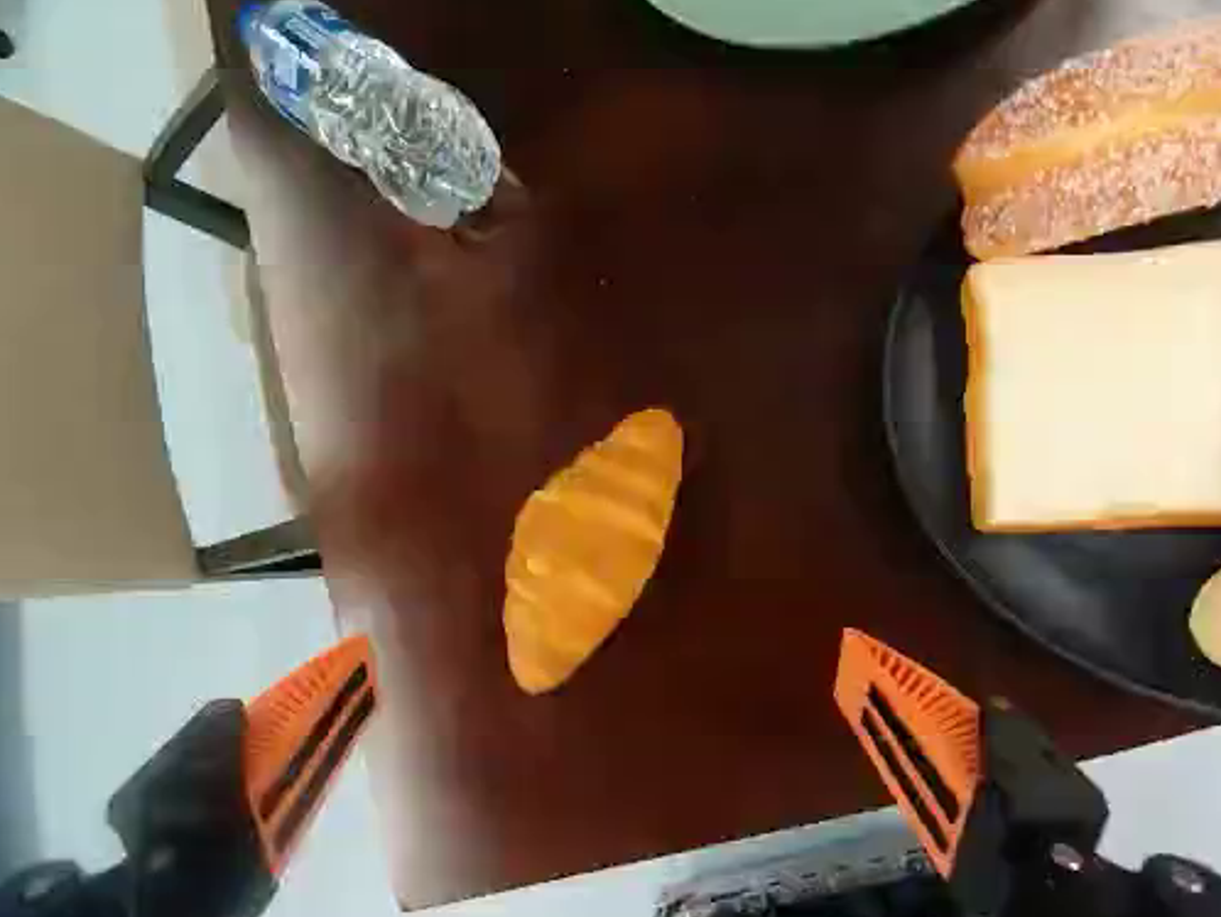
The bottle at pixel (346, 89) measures 59 millimeters across.
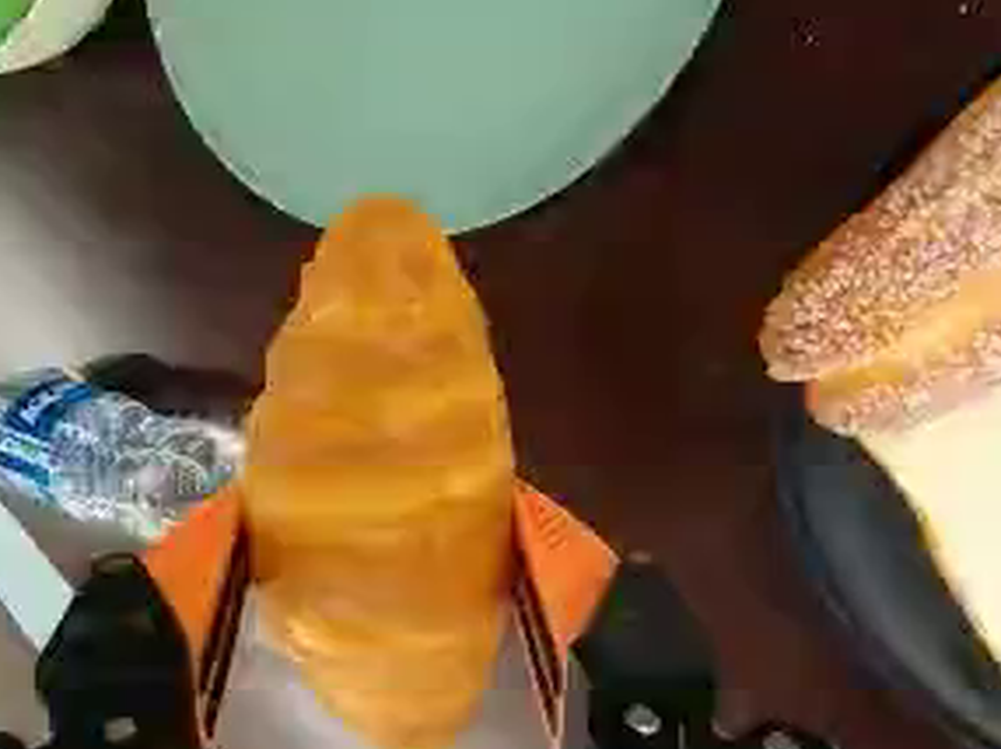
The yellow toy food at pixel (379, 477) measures 54 millimeters across.
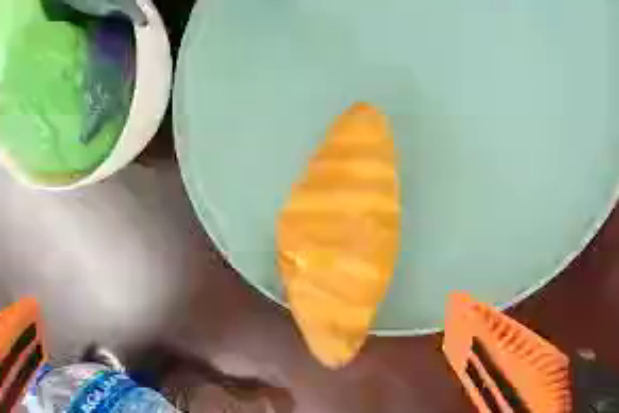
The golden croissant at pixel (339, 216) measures 63 millimeters across.
